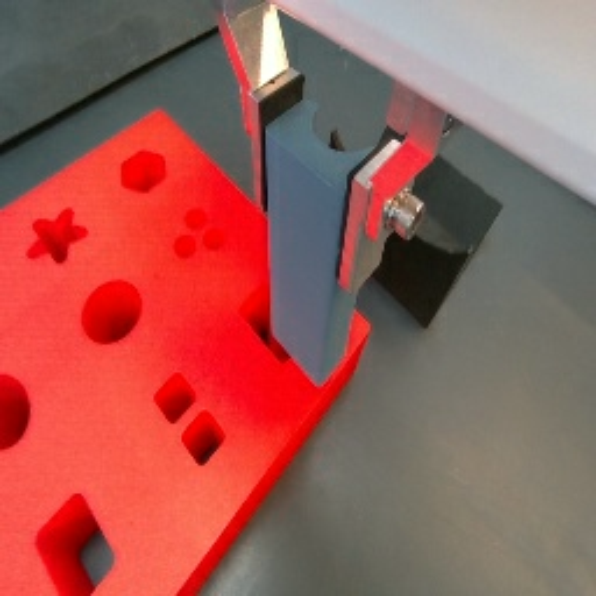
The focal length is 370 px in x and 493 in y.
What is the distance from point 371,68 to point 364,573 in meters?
0.405

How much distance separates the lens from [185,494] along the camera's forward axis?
0.185 m

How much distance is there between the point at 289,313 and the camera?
0.558 ft

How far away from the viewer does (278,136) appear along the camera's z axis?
125 millimetres

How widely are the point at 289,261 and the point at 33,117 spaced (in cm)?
33.7

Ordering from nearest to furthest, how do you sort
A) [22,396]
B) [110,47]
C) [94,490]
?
1. [94,490]
2. [22,396]
3. [110,47]

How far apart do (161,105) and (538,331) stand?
1.289 ft

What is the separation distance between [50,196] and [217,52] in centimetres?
25.3

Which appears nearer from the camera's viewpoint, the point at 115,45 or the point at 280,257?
the point at 280,257

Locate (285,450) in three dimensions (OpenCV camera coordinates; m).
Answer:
(-0.003, 0.063, 0.206)

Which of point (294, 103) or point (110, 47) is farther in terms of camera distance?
point (110, 47)

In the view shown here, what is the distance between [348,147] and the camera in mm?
377

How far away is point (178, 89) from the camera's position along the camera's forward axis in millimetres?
396

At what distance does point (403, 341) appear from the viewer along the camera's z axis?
288mm

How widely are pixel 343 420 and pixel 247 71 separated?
0.191 metres

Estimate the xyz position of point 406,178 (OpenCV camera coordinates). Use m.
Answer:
(0.032, -0.025, 0.100)

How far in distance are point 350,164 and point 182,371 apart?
0.141 metres

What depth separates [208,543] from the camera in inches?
6.94

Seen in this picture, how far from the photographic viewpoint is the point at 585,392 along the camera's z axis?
27.9cm

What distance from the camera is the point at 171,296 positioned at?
23.2cm

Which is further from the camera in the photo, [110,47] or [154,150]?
[110,47]

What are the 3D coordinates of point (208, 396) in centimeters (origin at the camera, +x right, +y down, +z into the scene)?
(-4.7, 4.1, 20.7)

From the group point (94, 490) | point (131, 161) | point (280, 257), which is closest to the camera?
point (280, 257)
